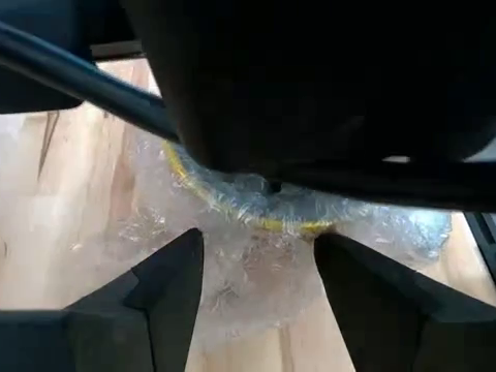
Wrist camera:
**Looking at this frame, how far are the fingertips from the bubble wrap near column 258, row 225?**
0.3 inches away.

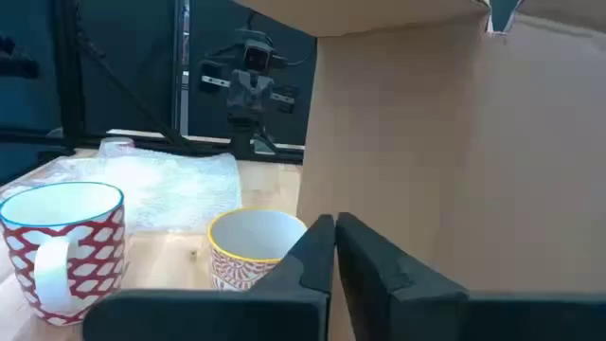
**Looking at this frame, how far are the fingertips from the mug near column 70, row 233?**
9.4 inches away.

